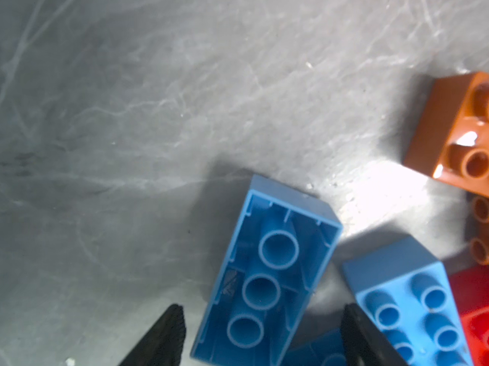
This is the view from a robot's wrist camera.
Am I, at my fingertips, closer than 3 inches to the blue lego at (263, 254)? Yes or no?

Yes

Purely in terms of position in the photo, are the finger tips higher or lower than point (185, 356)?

Higher

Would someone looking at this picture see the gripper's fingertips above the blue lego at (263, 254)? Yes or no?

No

